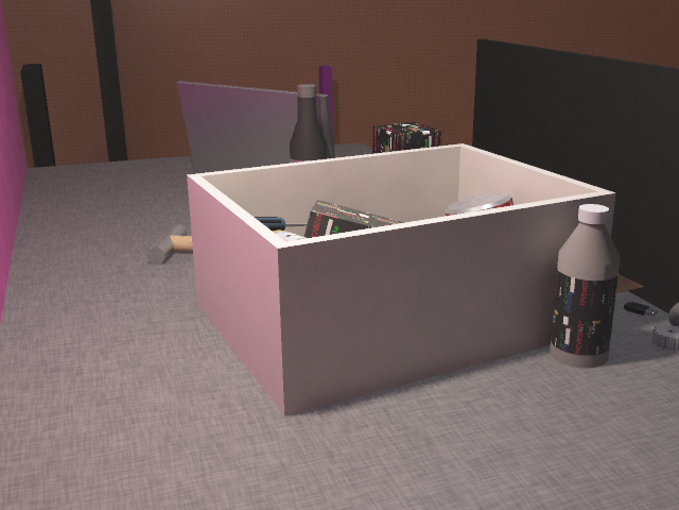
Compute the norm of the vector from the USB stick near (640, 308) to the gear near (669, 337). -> 4 inches.
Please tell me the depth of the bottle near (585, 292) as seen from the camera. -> 31 inches.
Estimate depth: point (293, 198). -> 39 inches.
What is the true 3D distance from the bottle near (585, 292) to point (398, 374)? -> 8 inches.
